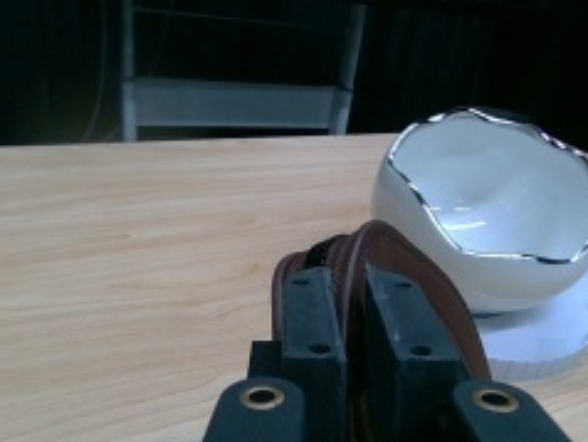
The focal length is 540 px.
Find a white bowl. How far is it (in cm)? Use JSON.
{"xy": [492, 193], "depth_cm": 37.5}
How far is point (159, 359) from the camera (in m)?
0.280
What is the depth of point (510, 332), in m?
0.322
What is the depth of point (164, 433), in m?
0.242
